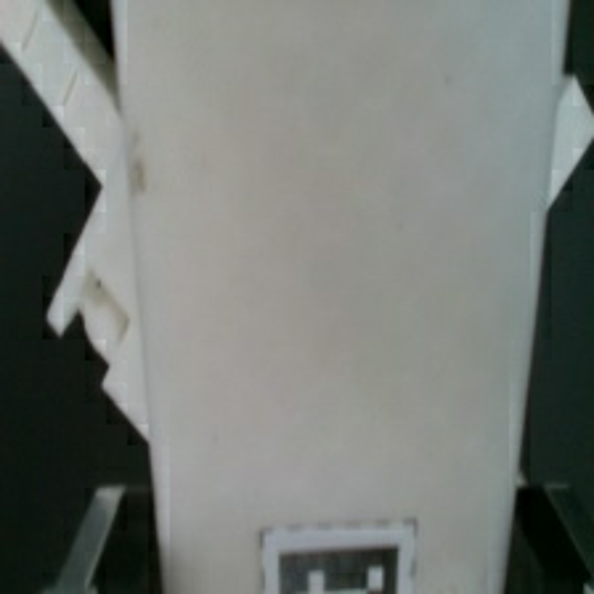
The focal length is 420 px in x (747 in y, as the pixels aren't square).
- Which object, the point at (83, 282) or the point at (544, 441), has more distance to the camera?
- the point at (544, 441)
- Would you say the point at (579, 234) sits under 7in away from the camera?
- no
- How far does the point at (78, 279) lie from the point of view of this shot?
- 4.0in
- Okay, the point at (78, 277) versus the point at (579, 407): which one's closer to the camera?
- the point at (78, 277)
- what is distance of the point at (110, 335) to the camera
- 4.1in
